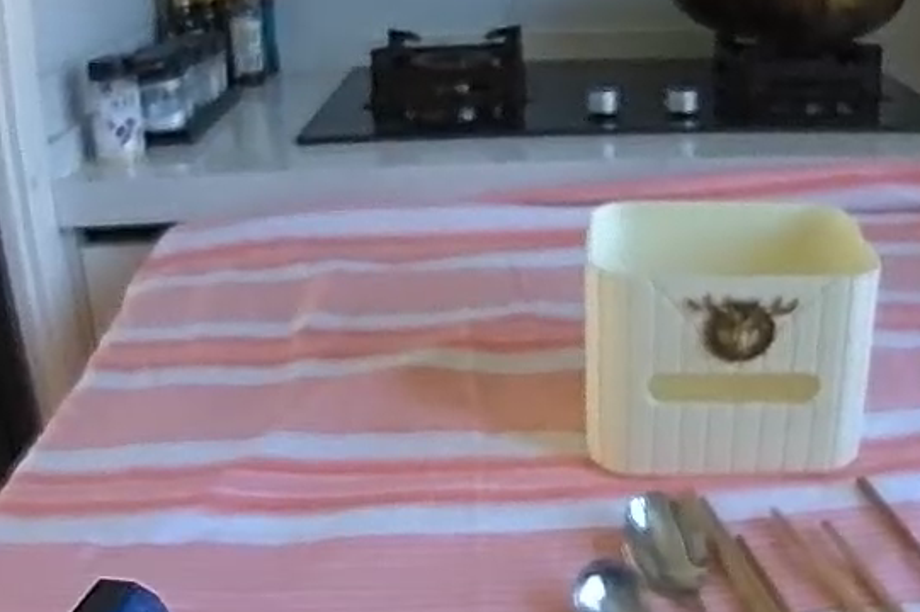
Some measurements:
To push the larger spoon at [669, 546] off the farther of the photo's left and right edges, which side of it do I poke, left or right?
right
The cream utensil holder at [725, 315] would fall on which page of a book spread, right or left, if the image is printed mirrored?
left
Within the frame, could more equal-width items be lined up side by side to the left of the larger spoon at [669, 546] than to its right?
yes
